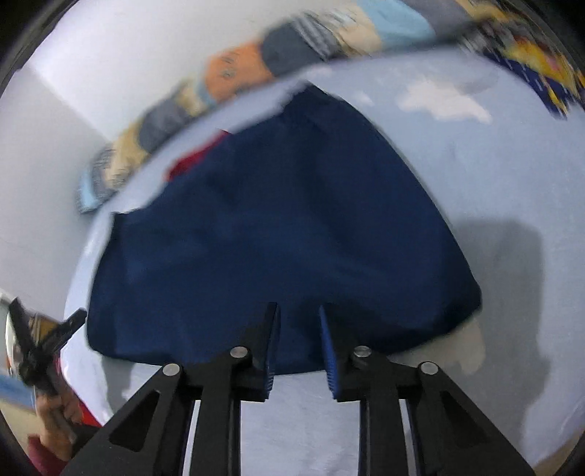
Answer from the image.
Question: How far back from the lens is point <333, 437>?
Answer: approx. 4.8 in

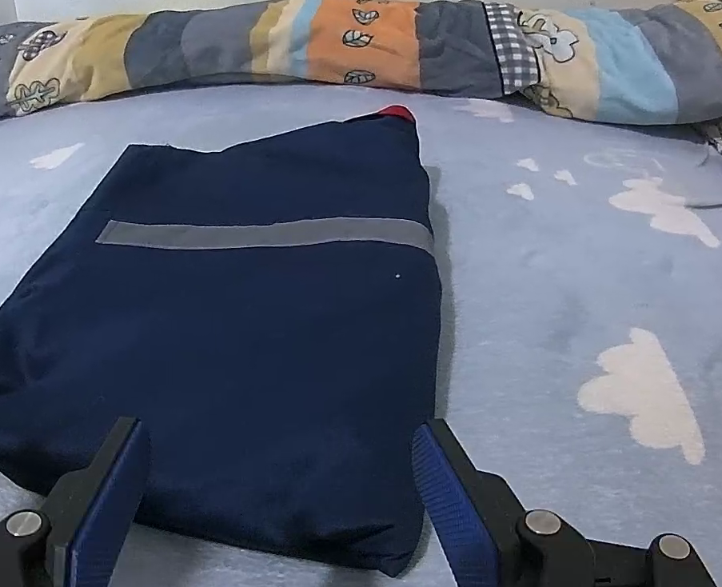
Question: How far back from the lens is point <452, 265>?
Answer: approx. 13.6 in

